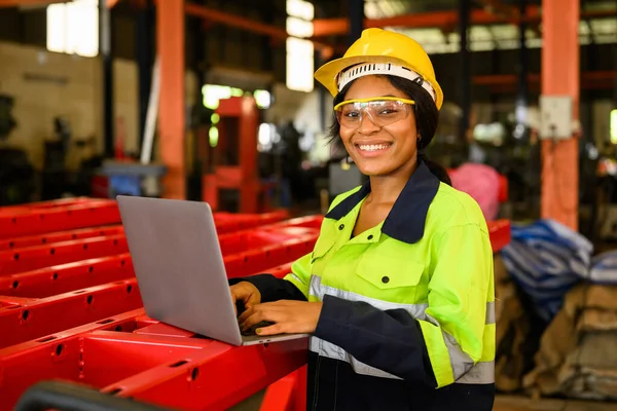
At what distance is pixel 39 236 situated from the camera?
3383 millimetres

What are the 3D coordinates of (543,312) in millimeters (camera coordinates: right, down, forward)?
(1571, 718, 4797)

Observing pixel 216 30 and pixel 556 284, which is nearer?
pixel 556 284

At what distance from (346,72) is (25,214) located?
8.72 ft

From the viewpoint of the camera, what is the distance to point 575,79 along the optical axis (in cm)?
689

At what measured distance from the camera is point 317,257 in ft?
6.09

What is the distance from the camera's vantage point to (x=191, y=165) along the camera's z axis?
18.1 meters

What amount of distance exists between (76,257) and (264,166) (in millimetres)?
12163

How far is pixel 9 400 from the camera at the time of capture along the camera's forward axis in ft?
5.08

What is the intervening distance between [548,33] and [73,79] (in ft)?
38.1

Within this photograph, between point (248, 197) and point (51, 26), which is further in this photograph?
point (51, 26)

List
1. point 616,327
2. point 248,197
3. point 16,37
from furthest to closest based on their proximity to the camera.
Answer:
point 16,37, point 248,197, point 616,327

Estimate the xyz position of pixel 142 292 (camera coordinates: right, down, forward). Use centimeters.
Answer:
(-43, 22, 185)

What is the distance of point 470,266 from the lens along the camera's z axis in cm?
149

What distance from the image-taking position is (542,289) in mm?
4648

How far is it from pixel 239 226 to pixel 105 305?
73.8 inches

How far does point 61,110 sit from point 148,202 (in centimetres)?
1487

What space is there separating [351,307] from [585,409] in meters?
3.40

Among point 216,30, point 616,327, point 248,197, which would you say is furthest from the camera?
point 216,30

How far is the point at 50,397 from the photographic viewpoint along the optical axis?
39.4 inches

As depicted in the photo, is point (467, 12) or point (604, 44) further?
point (604, 44)

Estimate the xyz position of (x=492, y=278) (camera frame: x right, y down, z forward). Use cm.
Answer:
(41, 17, 161)

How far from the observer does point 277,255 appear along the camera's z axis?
127 inches
